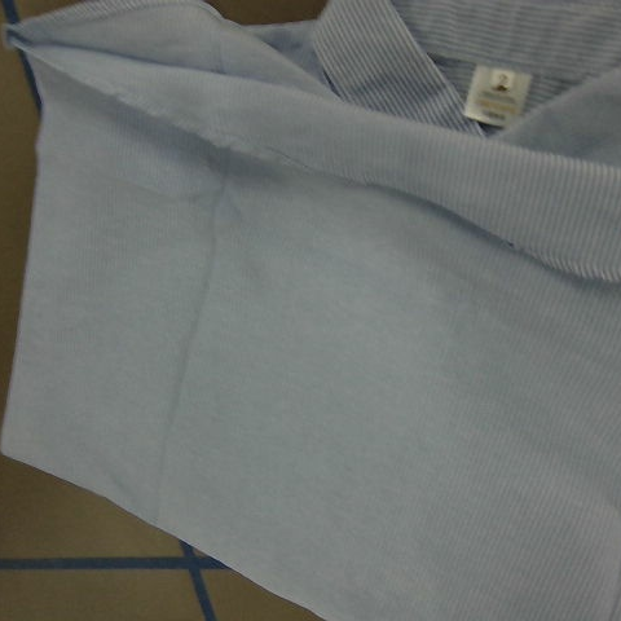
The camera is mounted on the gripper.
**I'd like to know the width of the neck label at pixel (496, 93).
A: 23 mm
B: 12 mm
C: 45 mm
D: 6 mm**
A

